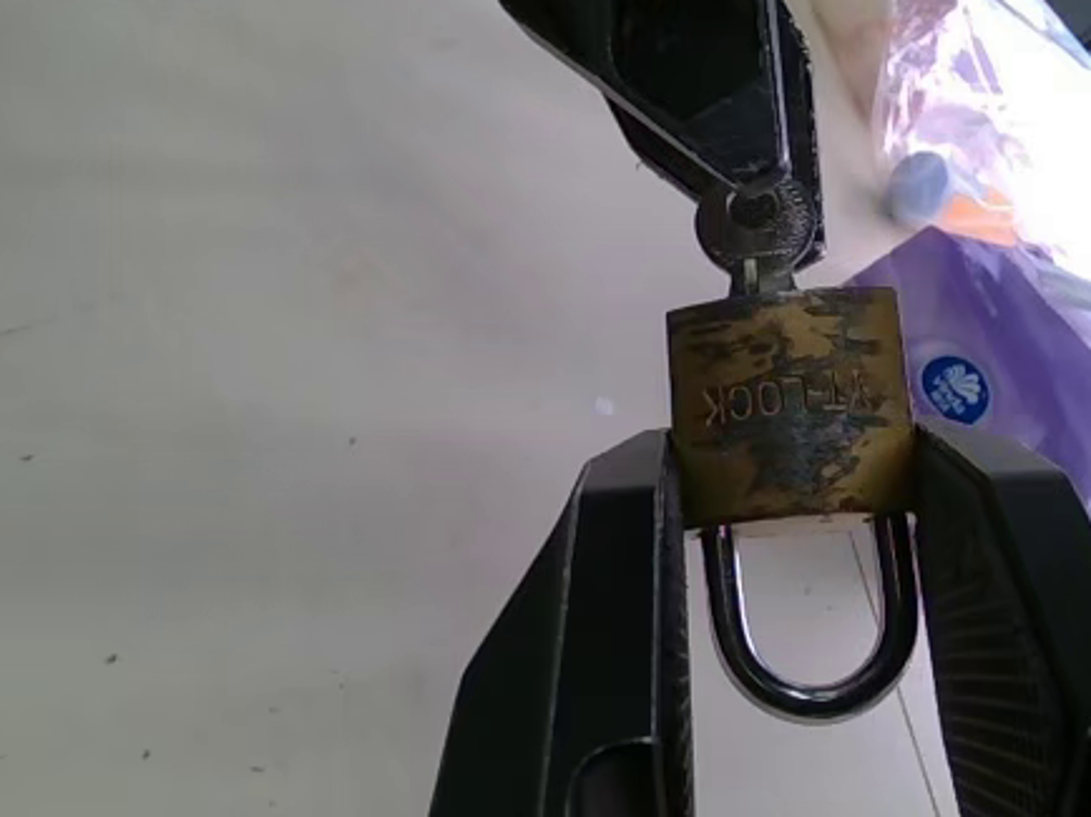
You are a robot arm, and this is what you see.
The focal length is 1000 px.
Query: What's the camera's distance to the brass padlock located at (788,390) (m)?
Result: ~0.097 meters
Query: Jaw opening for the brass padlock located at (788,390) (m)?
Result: ~0.023 meters
